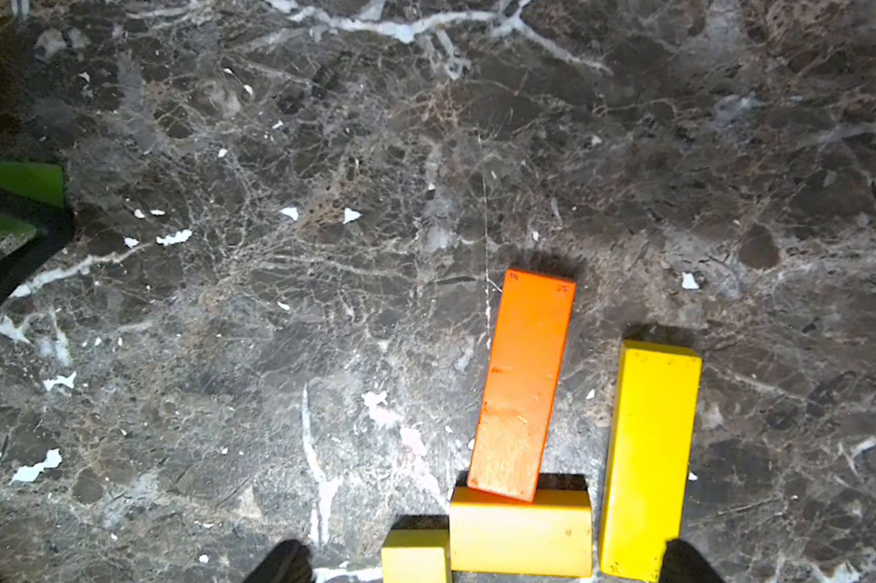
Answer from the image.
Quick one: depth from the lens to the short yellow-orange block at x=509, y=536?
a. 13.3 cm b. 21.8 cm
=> b
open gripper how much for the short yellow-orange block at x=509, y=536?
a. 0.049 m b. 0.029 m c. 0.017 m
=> b
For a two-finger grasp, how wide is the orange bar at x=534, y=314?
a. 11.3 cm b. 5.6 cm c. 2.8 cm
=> c
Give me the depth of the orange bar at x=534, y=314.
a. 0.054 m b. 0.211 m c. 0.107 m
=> b
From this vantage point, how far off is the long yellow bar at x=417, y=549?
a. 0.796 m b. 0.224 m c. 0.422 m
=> b
